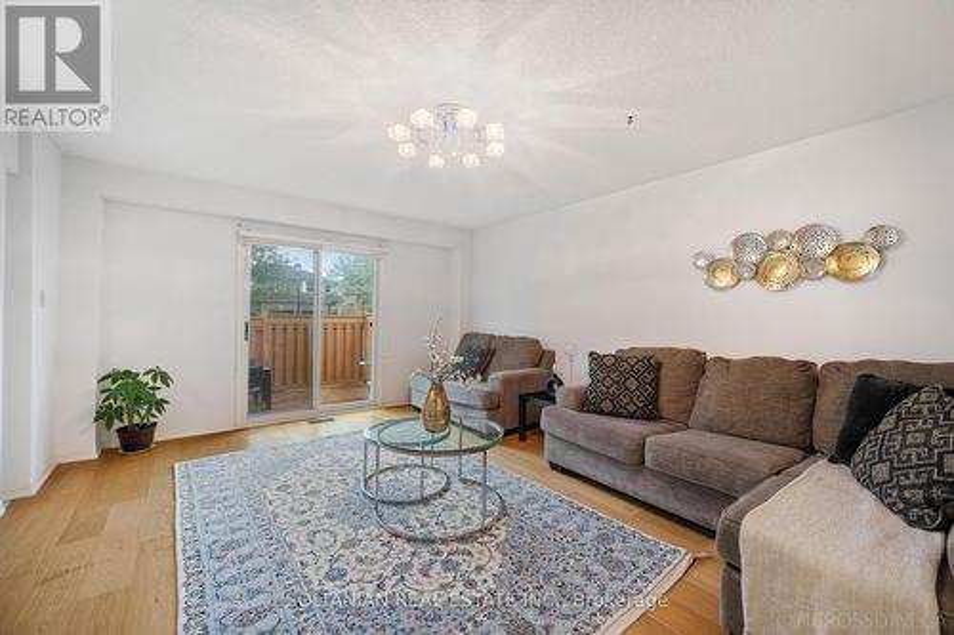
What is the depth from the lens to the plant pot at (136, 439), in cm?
320.3
